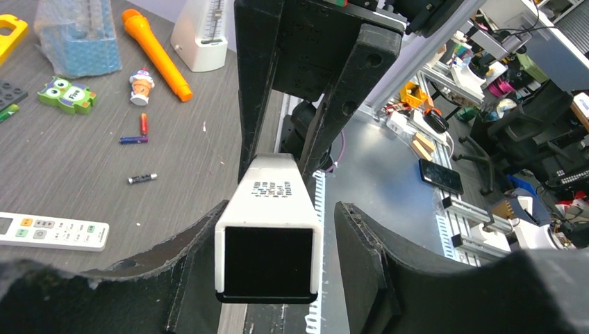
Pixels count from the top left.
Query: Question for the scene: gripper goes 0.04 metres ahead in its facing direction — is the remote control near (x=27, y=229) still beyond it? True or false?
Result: True.
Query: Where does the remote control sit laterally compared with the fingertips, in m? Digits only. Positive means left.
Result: 0.329
